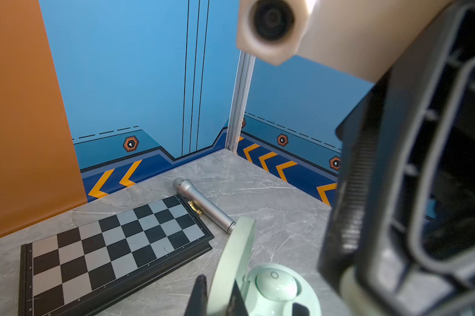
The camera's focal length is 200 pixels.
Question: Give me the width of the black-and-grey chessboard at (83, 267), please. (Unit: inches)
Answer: 6.3 inches

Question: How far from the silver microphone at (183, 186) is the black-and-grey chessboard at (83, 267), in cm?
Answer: 27.9 centimeters

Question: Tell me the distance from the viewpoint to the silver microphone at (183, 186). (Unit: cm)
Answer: 55.9 centimeters

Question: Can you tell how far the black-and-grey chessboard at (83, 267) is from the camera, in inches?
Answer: 13.6 inches

